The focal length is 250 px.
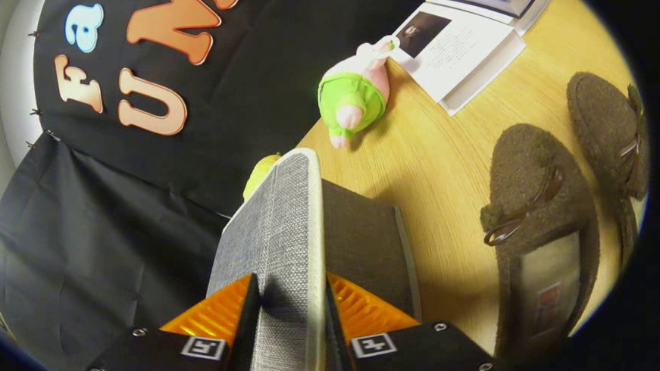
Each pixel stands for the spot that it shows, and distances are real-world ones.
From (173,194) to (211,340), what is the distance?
1221mm

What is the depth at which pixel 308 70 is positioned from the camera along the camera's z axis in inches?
24.76

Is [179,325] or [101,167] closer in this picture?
[179,325]

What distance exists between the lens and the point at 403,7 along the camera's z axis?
1.514 feet

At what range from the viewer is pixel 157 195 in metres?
0.980

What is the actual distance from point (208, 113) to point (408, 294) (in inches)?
32.00

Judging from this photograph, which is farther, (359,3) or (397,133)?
(359,3)

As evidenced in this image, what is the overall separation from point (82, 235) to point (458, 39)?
1.425m

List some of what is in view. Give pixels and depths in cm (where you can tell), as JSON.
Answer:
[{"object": "grey lid", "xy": [275, 253]}, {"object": "box", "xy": [366, 245], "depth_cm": 22.2}, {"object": "bench", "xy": [442, 169], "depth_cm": 28.1}]

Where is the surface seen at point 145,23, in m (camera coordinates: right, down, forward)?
(-0.518, -0.552, 0.417)

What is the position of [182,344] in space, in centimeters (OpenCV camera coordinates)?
(-4.7, 6.6, 5.8)

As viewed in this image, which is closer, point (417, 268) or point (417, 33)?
point (417, 268)

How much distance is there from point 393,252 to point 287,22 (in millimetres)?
638

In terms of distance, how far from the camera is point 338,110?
35.5 cm

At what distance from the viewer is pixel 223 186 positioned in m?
1.053

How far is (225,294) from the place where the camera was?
0.363ft

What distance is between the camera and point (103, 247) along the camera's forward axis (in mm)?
712

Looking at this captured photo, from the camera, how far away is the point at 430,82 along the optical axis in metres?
0.291
